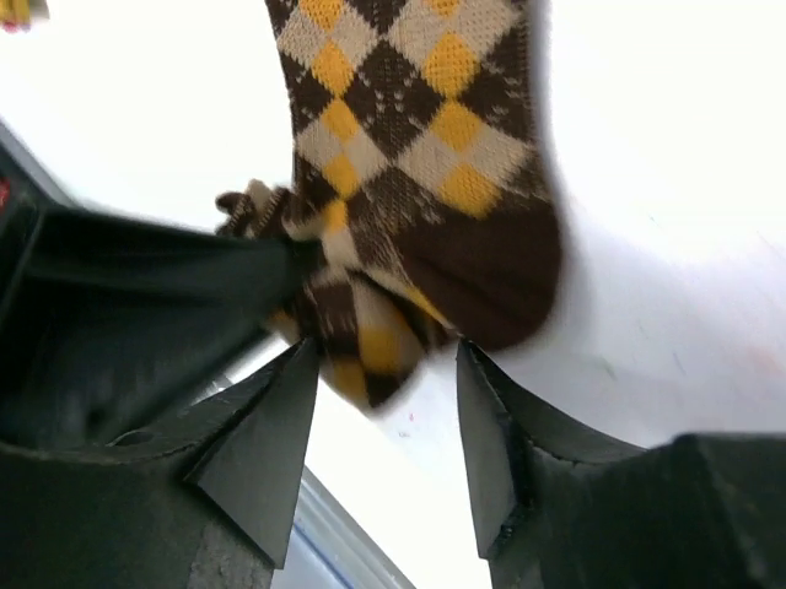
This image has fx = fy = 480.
- tcp to the brown argyle sock @ column 421, row 190 along the approach axis, how far
I need it in centimeters. Leave out the unit.
= 3.3
- Left of the end effector or right of it, where's the brown argyle sock @ column 421, row 190?
= right
